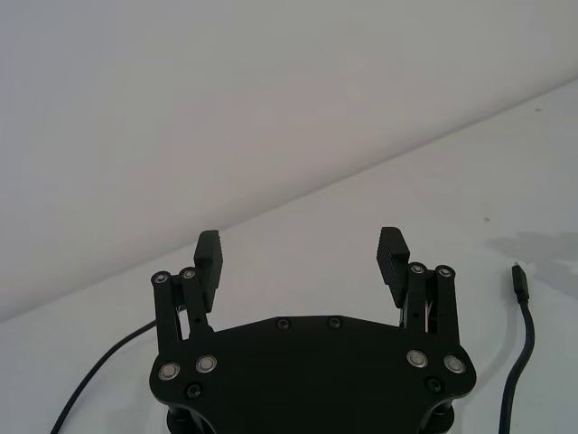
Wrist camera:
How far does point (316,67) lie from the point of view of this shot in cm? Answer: 44.6
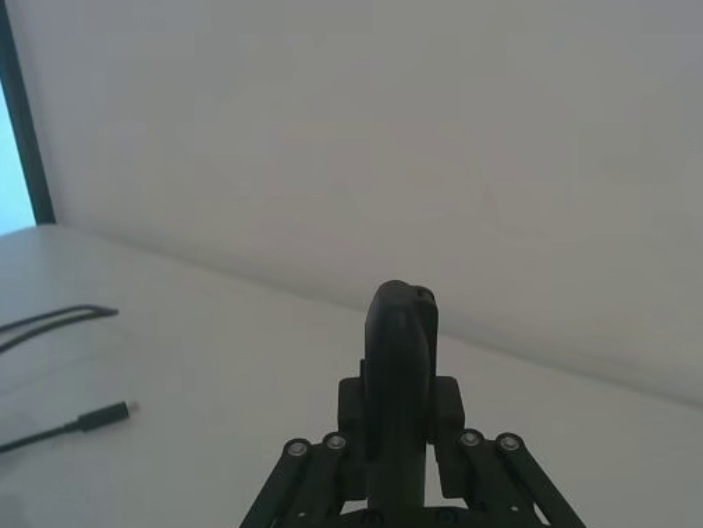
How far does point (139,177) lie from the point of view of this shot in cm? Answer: 62.6
